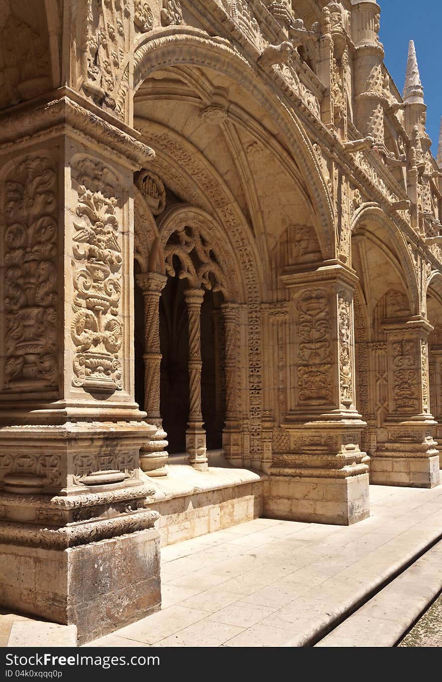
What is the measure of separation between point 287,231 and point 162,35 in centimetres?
382

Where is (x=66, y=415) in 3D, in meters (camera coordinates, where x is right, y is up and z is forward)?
(-0.84, -0.41, 3.42)

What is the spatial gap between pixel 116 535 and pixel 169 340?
7910 mm

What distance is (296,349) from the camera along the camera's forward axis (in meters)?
8.05

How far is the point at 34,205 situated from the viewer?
12.2ft

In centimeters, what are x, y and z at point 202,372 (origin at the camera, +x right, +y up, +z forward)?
(-36, -60, 1205)

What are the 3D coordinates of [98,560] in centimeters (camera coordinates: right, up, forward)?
(-67, -121, 346)

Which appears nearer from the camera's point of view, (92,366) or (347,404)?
(92,366)

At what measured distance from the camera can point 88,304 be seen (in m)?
3.70

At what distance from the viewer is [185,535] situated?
6410 mm

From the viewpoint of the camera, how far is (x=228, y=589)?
457 cm

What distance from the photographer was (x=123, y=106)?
4066mm

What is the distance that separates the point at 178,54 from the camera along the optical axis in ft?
16.6

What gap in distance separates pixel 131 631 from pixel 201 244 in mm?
5175

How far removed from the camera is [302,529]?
7.15 metres

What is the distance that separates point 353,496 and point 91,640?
4.80 meters

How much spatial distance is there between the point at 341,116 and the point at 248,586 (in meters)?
6.39

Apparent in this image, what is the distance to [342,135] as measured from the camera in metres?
8.52

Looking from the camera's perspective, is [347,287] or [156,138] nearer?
[156,138]

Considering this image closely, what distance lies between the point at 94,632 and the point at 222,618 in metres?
0.84
